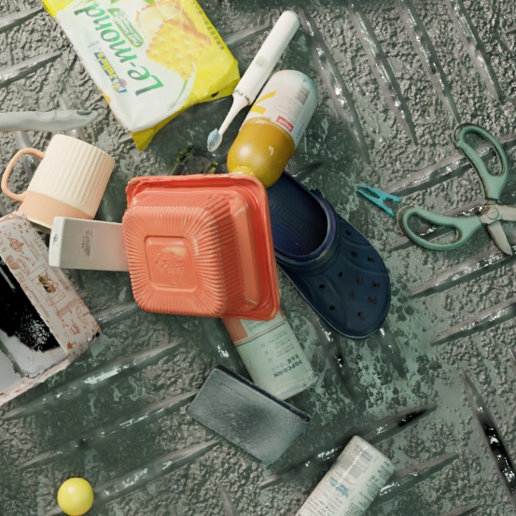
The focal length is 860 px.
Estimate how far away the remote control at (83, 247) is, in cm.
96.6
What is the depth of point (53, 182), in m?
0.944
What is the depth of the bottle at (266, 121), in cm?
98.4
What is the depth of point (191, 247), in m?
0.886
